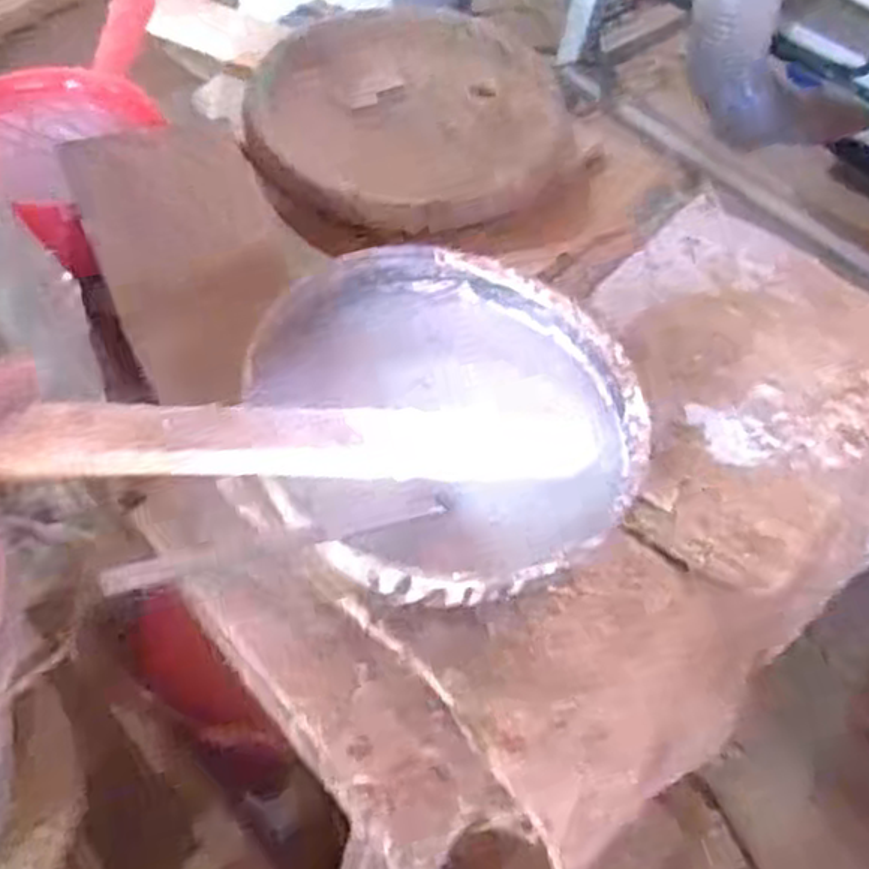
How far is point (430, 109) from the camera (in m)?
0.996
